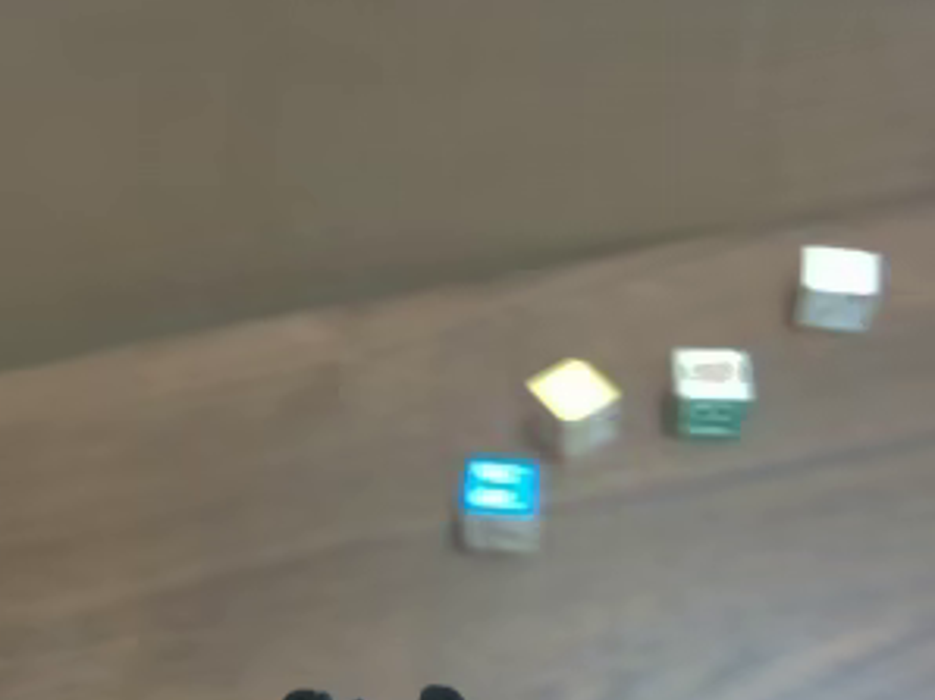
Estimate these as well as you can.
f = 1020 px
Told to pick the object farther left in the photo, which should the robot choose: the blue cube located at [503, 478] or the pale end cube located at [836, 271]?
The blue cube
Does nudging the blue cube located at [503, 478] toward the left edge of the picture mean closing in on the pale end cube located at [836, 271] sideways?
No
